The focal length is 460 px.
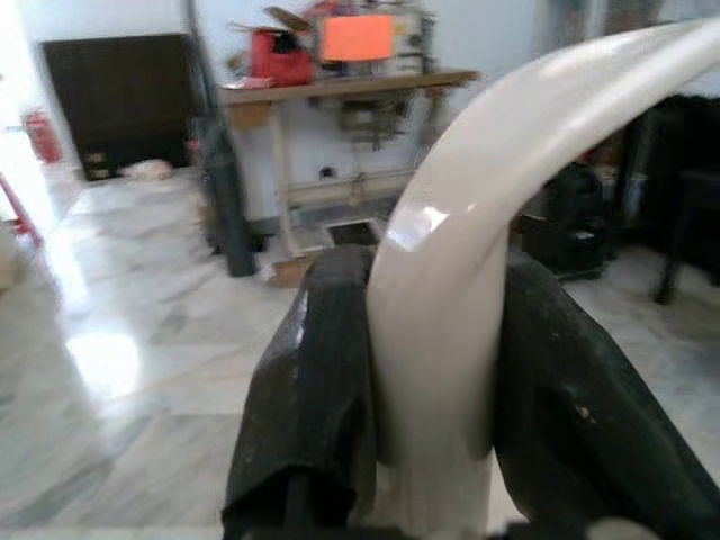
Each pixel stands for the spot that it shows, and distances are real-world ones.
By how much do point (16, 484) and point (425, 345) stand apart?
1346 millimetres

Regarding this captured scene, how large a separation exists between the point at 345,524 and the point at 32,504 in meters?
1.25

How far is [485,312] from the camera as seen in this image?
0.06 m

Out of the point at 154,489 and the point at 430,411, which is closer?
the point at 430,411

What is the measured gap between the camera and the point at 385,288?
0.206 ft

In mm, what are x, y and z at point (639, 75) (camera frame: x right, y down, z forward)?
(52, -35, 85)

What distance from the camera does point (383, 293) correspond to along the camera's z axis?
0.207ft

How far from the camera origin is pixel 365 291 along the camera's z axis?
0.07m

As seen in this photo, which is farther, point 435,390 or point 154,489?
point 154,489

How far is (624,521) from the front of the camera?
7.4cm

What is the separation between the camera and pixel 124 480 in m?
1.02

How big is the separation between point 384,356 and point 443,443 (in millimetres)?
18

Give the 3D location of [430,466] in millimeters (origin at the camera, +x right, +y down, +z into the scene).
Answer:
(11, 32, 71)

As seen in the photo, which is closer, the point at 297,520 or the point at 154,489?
the point at 297,520

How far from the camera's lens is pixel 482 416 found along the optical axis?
0.07 m

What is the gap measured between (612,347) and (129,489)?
3.904ft

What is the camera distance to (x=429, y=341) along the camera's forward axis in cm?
6.2
